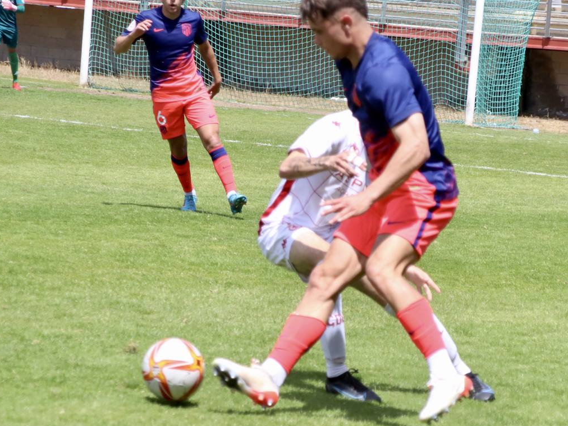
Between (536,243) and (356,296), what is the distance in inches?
185

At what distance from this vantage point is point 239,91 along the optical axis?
4773cm

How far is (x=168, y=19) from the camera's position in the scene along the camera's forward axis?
1828 cm

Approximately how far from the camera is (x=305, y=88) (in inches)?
1912

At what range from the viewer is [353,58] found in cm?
771

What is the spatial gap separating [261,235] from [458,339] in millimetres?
2407

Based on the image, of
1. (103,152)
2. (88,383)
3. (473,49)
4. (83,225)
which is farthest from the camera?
(473,49)

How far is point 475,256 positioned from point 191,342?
624 cm

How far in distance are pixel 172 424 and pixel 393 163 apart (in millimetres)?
1381

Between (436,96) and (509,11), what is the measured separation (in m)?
2.73

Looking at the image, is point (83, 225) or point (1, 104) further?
point (1, 104)

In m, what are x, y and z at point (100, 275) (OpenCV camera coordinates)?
(-1.22, 0.42, 12.53)

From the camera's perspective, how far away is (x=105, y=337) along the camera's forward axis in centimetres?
985

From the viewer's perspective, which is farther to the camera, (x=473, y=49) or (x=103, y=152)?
(x=473, y=49)

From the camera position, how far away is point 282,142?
98.5ft

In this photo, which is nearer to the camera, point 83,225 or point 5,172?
point 83,225

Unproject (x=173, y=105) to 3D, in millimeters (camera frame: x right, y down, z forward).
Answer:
(-1066, -1031, 18206)

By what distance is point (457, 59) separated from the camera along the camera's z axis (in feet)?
141

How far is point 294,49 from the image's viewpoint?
162ft

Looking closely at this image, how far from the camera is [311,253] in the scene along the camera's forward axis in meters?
8.52

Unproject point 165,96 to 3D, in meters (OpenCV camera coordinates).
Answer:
(-1.14, -1.13, 18.31)

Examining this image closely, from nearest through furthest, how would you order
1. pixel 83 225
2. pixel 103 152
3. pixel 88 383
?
1. pixel 88 383
2. pixel 83 225
3. pixel 103 152

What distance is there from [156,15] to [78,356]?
9.50 metres
